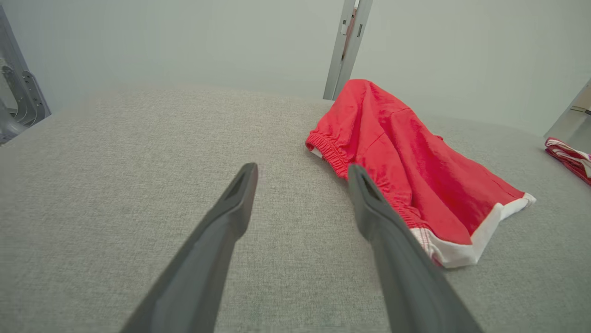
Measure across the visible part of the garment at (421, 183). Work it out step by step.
Actual span ≈ 22.5 cm
Endpoints: (325, 114), (491, 234)
Apparent span = √((491 - 325)² + (234 - 114)²) = 205 px
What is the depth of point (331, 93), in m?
0.791
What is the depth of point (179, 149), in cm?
26.7
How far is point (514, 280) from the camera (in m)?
0.202
